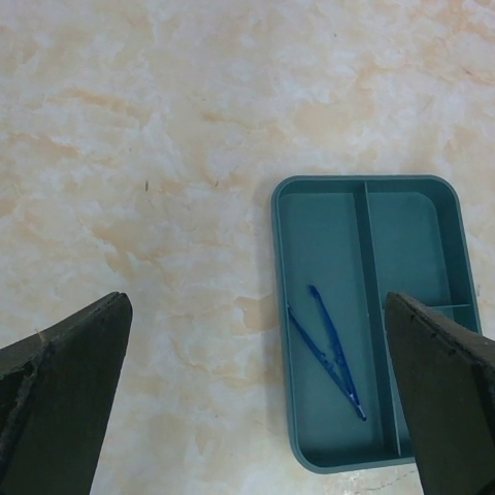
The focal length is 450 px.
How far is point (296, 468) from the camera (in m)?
0.32
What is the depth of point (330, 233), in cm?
36.8
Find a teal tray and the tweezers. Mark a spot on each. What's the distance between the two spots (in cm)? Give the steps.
Teal tray: at (368, 231), depth ≈ 36.0 cm
Tweezers: at (343, 382), depth ≈ 34.0 cm
Gap across the image ≈ 11.8 cm
Depth gap = 36.0 - 34.0 = 2.0 cm
Total distance = √(gap across the image² + depth gap²) = √(11.8² + 2.0²) = 12.0 cm
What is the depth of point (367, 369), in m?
0.34
